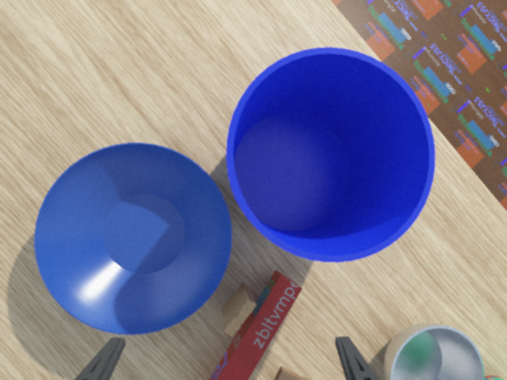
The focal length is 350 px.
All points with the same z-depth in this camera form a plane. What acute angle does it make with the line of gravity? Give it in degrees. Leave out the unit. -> 83
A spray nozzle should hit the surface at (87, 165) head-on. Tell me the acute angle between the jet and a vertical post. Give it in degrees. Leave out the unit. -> 50
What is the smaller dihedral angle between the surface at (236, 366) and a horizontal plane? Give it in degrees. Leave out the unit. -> 0
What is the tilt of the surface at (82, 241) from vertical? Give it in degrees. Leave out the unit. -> 51
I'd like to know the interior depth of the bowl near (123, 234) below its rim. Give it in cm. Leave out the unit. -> 3.3
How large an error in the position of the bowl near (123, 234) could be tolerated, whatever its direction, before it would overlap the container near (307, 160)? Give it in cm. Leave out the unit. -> 0.7
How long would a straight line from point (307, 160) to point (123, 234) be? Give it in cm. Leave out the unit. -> 16.5
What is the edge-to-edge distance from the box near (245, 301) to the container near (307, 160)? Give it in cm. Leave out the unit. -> 4.6
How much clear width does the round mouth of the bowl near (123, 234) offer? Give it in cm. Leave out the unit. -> 13.7
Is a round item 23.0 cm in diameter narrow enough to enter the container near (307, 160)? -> No.
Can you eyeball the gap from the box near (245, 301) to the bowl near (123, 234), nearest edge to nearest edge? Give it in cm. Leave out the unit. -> 1.9
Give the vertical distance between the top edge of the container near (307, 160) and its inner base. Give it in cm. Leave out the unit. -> 10.3
